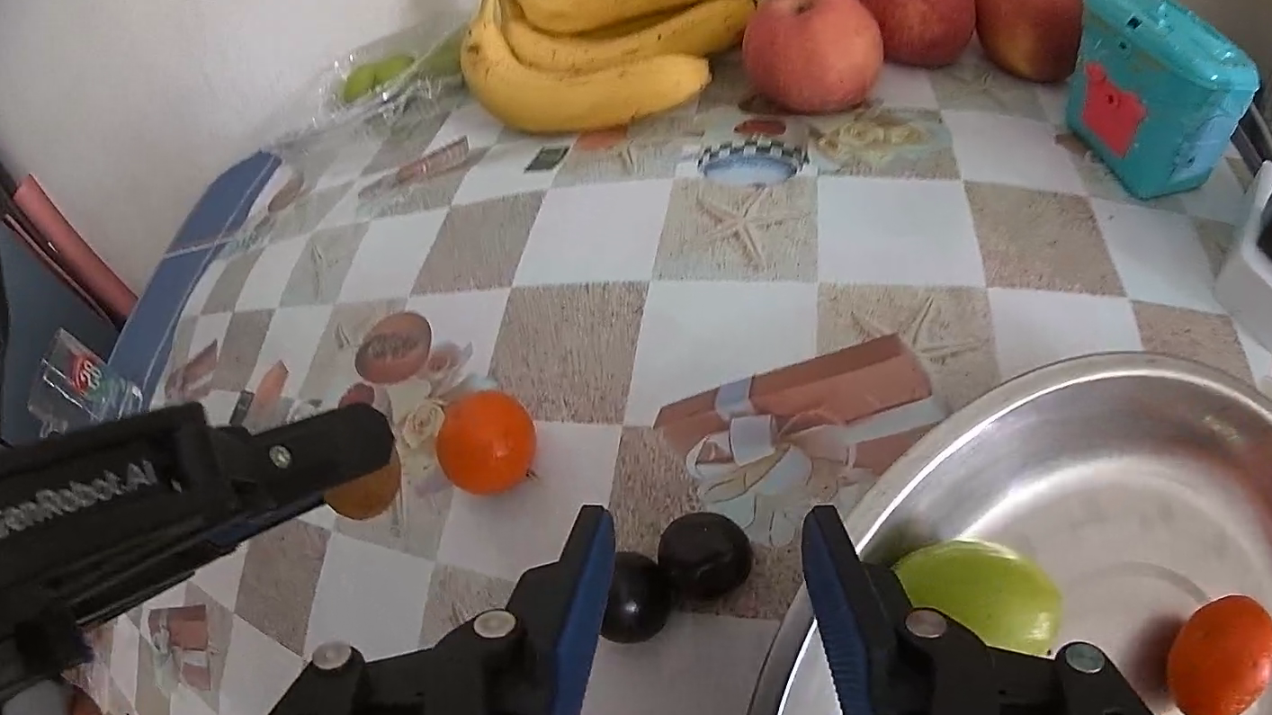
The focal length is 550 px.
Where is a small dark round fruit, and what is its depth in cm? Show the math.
Position in the image: (703, 554)
Endpoints: (683, 515), (726, 593)
Size in pixels = √((726 − 683)² + (593 − 515)²) = 89 px
True size ≈ 2.5 cm
Depth = focal length × true size / size in pixels = 550 × 2.5 / 89 = 15.4 cm
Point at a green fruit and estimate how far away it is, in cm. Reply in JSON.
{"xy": [987, 586], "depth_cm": 11.3}
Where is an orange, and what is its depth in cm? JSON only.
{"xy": [488, 436], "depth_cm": 17.1}
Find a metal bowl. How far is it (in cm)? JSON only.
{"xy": [1157, 485], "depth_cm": 13.6}
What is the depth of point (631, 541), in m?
0.172
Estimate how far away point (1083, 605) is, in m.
0.130
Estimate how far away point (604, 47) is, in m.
0.278
